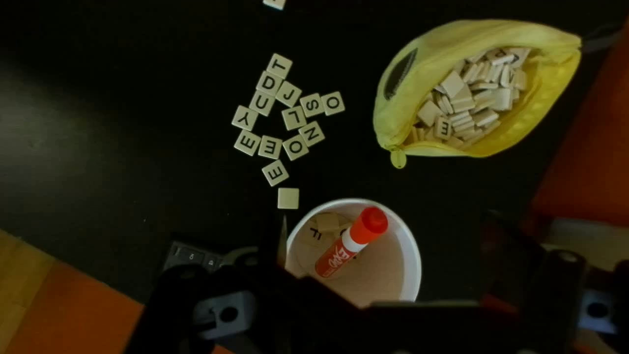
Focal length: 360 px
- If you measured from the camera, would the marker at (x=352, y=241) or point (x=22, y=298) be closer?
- The marker at (x=352, y=241).
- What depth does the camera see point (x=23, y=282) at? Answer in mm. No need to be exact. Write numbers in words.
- Six hundred fifty-nine millimetres.
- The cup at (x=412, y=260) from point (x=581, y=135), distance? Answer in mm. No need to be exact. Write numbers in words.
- Four hundred forty-one millimetres.
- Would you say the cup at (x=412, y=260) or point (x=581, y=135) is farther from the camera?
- Point (x=581, y=135).
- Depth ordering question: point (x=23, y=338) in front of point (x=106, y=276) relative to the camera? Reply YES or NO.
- NO.
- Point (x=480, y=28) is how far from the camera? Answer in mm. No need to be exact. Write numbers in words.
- Three hundred nine millimetres.
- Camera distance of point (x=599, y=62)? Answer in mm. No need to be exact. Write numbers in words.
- Three hundred seventy millimetres.
